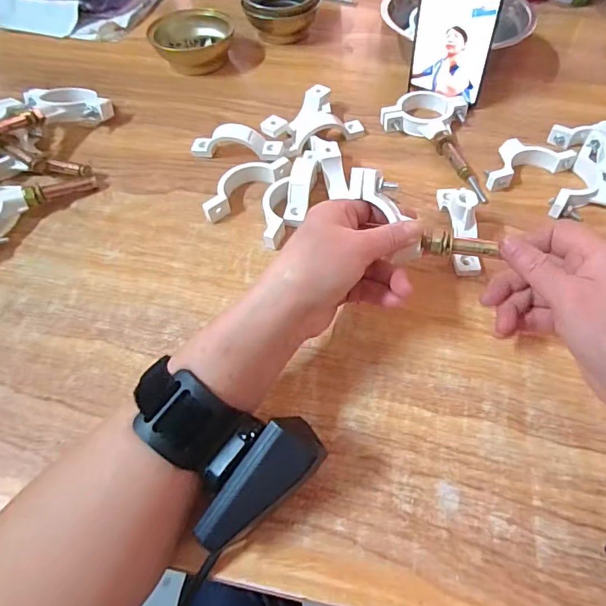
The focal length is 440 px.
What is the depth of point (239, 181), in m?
0.387
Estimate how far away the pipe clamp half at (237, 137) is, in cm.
42.2
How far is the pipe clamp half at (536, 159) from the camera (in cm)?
41.7
